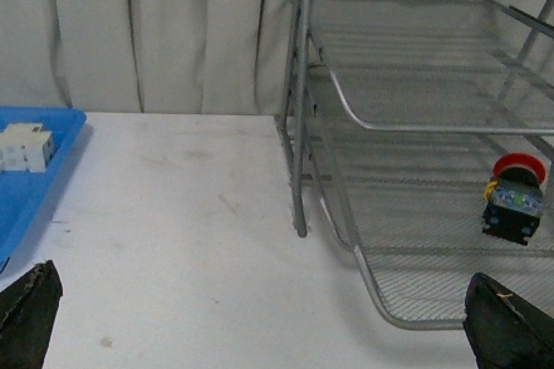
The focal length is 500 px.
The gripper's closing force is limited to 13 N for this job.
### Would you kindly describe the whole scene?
A white, slightly marked table stands in front of a pale curtain-like backdrop. A blue tray holding a whitish block-shaped item is at the left, and a silvery rack with mesh shelves is at the right, with a dark boxy object with a round red part on it. Two dark gripper fingers reach in from the bottom corners.

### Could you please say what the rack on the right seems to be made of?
It seems to be made of metal wire mesh.

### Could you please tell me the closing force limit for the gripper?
13 N

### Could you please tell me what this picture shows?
It shows a white tabletop with a blue tray on the left and a wire mesh rack on the right, seen from above a pair of dark gripper fingers.

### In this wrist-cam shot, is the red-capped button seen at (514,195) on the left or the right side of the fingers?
right

